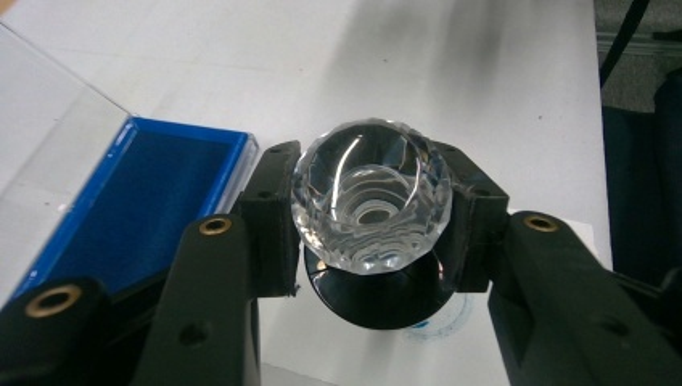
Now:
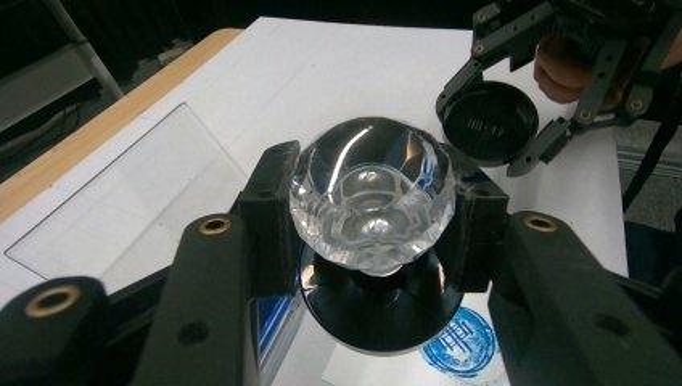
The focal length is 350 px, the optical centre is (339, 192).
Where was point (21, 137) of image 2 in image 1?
out of view
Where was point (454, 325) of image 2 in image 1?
hidden
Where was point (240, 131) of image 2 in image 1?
[120, 46]
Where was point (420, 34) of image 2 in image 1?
out of view
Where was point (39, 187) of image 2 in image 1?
out of view
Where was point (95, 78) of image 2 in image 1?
out of view
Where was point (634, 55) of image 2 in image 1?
out of view
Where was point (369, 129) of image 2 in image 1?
moved
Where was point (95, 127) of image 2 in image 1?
out of view
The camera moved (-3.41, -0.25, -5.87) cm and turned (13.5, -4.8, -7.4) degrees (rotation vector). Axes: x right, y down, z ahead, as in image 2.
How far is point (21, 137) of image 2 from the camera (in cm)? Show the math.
Same point in image 1: out of view, so can't triangulate
Estimated depth ≈ 146.2 cm
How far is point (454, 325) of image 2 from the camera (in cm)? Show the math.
Same point in image 1: hidden, so can't triangulate
Estimated depth ≈ 21.2 cm
